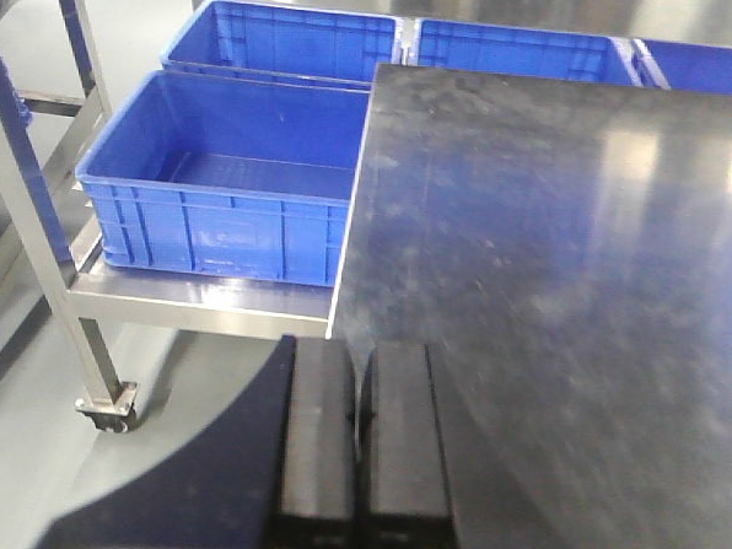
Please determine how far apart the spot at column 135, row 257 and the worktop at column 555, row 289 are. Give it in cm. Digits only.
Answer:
72.1
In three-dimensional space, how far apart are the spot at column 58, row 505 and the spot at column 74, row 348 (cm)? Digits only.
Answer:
30.9
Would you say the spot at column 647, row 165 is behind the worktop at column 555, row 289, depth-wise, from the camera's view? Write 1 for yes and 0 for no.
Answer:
1
